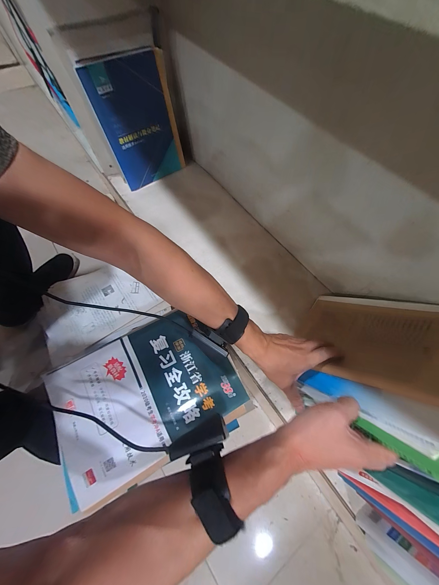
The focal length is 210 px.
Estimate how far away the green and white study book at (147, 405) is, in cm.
36.2
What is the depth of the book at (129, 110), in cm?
60.6
